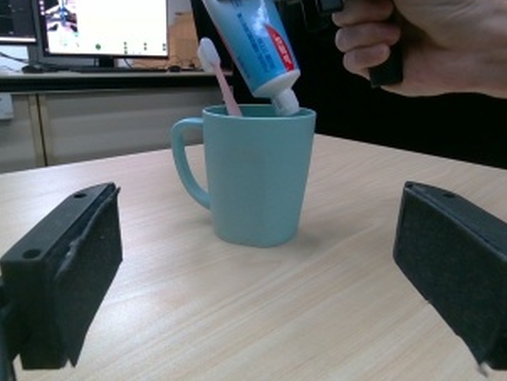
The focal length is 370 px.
Input: Ignore everything else; how wide is the teal cup at column 259, row 141? Report lengths in inches. Roughly is fine. Reply in plain English.
Output: The teal cup at column 259, row 141 is roughly 4 inches across.
Input: Compute the depth of the teal cup at column 259, row 141 in camera coordinates. Report lengths in inches. Roughly is fine. Reply in plain English.
Output: From the lens, the teal cup at column 259, row 141 is about 10 inches away.
